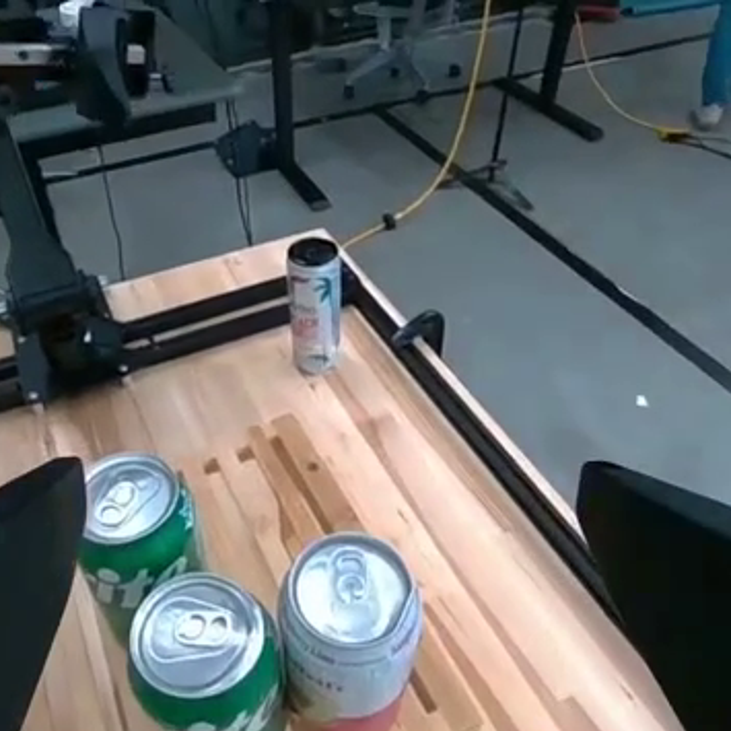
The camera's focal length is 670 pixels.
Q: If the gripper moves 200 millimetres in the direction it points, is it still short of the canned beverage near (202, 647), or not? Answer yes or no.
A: no
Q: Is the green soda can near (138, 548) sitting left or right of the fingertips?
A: left
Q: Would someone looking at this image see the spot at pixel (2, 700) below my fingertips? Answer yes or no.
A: yes
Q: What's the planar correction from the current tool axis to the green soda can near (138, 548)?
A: left 3.1 inches and down 5.2 inches
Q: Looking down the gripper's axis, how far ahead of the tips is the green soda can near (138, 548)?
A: approximately 6.5 inches
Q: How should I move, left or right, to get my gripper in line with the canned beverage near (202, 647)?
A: left
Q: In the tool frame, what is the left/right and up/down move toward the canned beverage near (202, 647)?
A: left 1.8 inches and down 5.7 inches
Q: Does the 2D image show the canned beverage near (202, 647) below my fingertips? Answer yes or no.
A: yes
